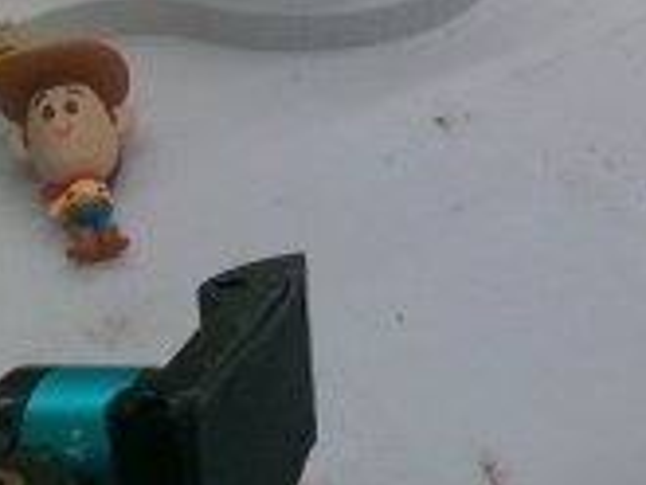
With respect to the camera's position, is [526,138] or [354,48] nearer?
[526,138]

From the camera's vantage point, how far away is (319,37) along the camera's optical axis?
32.3 cm

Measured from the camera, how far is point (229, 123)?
0.970ft

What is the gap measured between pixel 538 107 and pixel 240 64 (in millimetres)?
109

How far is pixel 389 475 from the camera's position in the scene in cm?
19.7

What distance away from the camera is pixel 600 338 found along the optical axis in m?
0.220

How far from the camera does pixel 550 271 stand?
0.238 meters

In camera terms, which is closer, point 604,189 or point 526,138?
point 604,189

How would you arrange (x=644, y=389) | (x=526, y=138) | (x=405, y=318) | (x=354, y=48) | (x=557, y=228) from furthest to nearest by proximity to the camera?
1. (x=354, y=48)
2. (x=526, y=138)
3. (x=557, y=228)
4. (x=405, y=318)
5. (x=644, y=389)

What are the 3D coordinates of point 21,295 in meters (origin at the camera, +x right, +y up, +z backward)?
(-0.079, -0.015, -0.246)

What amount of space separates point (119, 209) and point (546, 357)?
0.440 feet

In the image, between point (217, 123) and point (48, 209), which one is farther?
point (217, 123)

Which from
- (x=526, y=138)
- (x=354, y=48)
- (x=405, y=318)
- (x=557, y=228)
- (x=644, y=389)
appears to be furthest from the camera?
(x=354, y=48)

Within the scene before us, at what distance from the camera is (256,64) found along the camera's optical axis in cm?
32.0

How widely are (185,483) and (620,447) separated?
0.495 ft

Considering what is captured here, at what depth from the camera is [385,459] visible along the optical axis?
0.199 metres

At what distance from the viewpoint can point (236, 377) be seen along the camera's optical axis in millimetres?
81

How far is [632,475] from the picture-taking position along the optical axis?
0.190m

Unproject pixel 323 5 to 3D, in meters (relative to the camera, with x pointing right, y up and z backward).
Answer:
(0.002, 0.087, -0.323)

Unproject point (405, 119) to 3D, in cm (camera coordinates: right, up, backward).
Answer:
(2.9, 4.2, -29.3)

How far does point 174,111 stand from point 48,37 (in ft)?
0.204

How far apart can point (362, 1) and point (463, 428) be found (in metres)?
0.182

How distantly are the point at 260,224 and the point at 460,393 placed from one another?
3.27 inches
